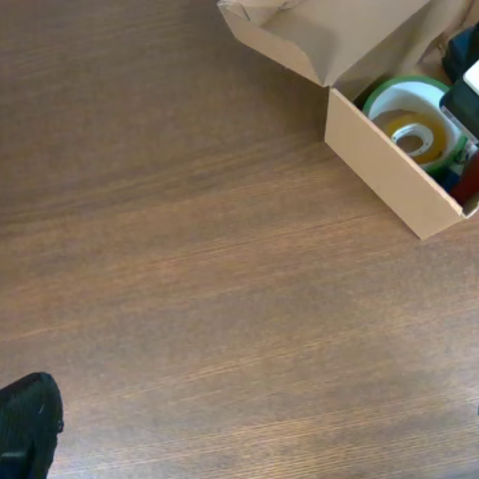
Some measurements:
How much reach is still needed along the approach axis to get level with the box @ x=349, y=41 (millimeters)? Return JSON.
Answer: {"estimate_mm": 293}
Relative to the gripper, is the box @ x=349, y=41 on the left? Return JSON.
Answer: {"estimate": false}
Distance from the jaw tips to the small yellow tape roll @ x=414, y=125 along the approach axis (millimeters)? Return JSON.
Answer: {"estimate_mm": 338}
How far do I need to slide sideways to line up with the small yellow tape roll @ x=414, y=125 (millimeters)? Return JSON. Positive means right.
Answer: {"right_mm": 129}
